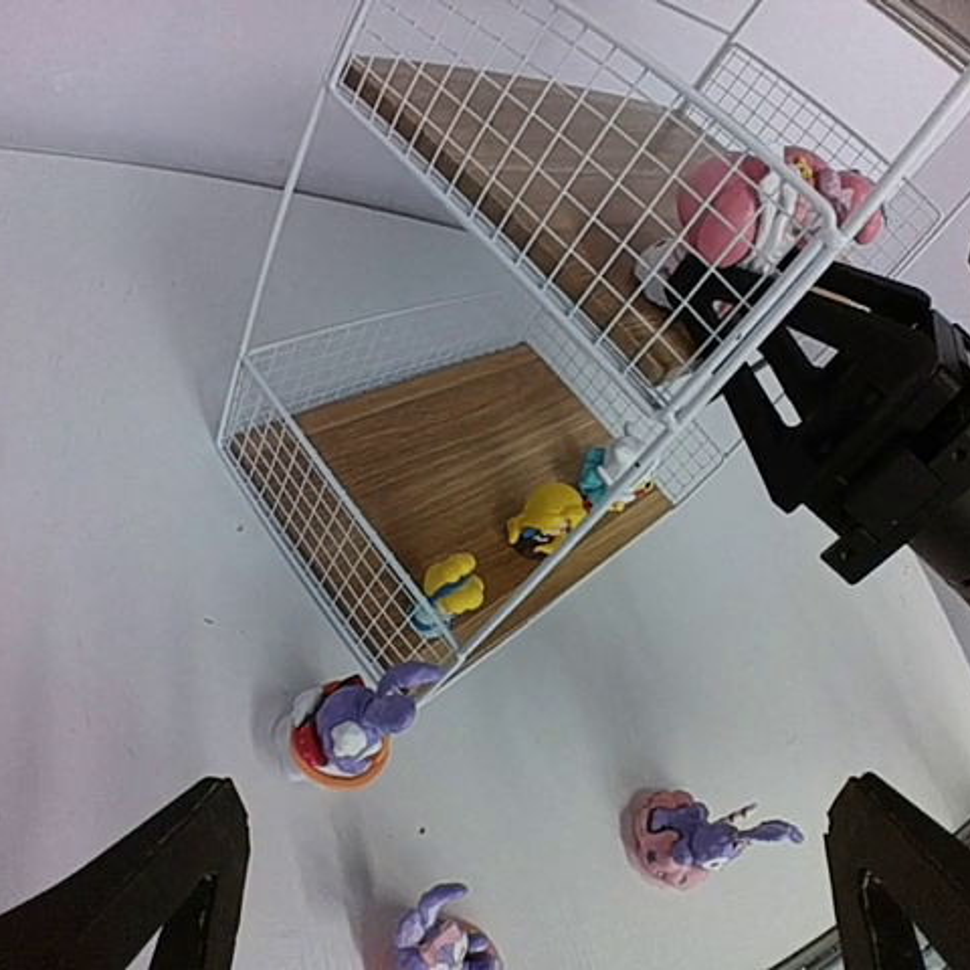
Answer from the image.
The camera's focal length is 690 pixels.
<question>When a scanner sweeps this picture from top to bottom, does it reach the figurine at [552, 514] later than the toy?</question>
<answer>no</answer>
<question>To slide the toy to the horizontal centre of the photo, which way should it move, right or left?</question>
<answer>left</answer>
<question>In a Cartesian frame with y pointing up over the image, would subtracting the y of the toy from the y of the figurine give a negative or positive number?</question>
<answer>positive</answer>
